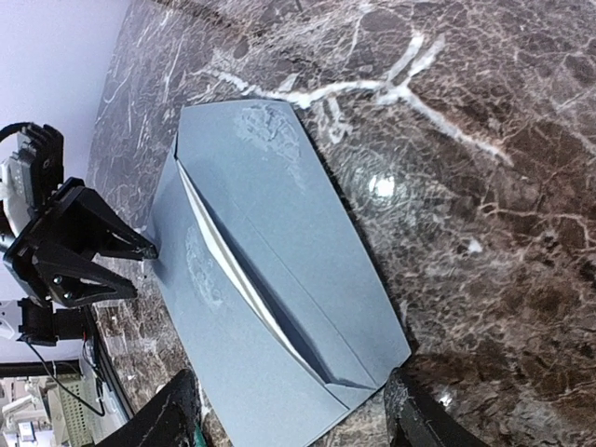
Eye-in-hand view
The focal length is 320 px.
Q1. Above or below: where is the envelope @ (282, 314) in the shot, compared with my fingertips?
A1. Above.

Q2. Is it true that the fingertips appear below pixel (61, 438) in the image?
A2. No.

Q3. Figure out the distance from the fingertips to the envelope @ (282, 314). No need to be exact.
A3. 4 centimeters.

